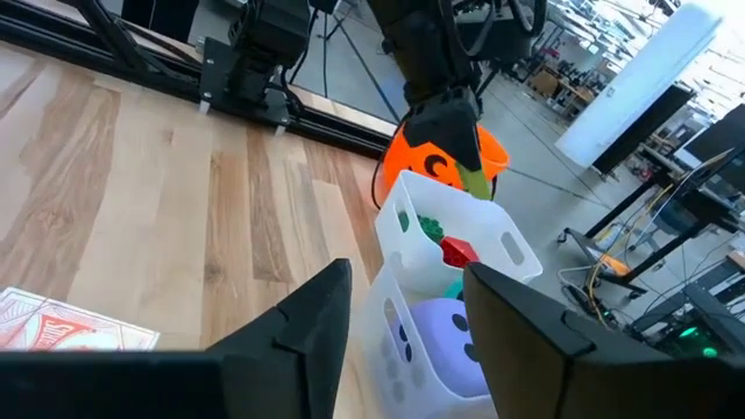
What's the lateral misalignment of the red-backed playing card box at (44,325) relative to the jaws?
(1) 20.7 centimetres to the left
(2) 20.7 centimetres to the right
(1)

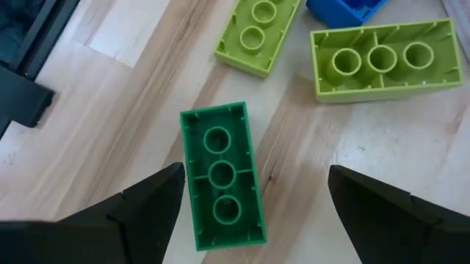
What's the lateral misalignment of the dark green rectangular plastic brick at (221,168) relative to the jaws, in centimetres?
1.7 centimetres to the left

